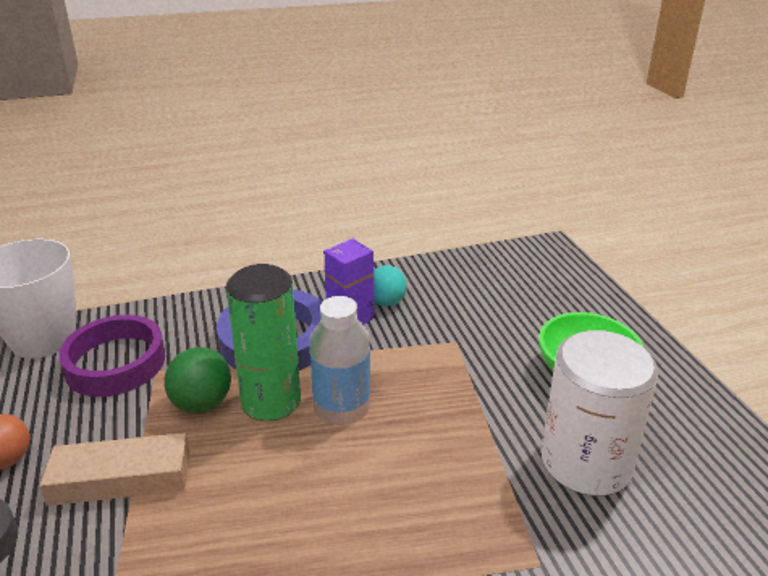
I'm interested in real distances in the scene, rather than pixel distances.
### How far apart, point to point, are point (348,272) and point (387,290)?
0.065 meters.

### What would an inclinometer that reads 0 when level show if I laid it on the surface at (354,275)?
90 deg.

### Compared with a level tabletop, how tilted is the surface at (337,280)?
90 deg.

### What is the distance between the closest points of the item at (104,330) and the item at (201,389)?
0.036 meters.

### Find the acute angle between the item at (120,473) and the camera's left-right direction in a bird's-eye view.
8 deg.

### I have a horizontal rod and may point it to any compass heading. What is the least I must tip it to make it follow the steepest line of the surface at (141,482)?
89 deg.

